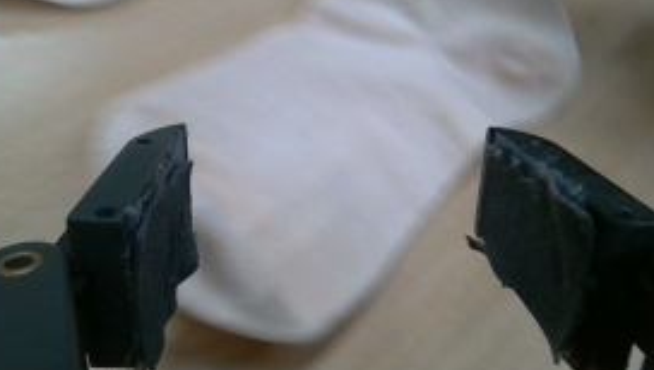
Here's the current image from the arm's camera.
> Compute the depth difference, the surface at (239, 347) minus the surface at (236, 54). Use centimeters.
-5 centimetres.
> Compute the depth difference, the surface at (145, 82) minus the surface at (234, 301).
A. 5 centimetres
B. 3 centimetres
B
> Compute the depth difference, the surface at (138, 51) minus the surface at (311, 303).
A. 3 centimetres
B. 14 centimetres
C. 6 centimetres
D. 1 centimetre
A
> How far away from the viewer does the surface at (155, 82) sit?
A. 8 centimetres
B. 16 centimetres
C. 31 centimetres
B
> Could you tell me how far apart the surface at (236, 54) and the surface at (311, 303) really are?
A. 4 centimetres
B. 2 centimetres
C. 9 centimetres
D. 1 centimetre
C
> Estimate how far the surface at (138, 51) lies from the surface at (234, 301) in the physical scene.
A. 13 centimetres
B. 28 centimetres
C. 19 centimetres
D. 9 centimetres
D
